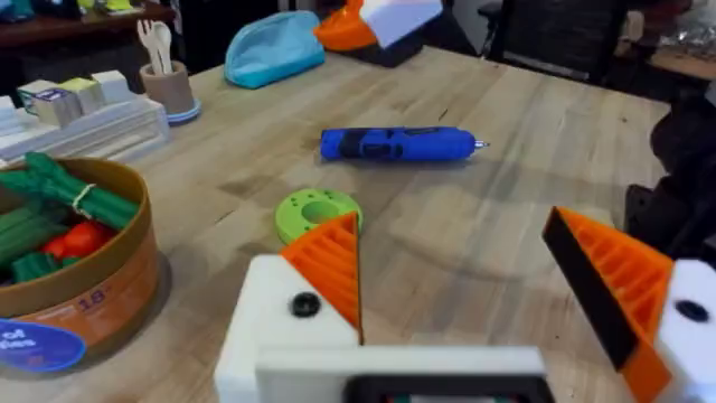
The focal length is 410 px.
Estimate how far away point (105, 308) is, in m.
0.269
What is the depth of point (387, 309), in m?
0.350
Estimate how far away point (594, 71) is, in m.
1.566
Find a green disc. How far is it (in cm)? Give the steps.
Pixel: (311, 206)
Endpoints: (275, 220), (357, 204)
Size in pixels = √((357 - 275)² + (220 - 204)²) = 84 px
Physical size ≈ 8.7 cm
Distance from the camera = focal length · physical size / size in pixels = 410 · 8.7 / 84 = 42.5 cm
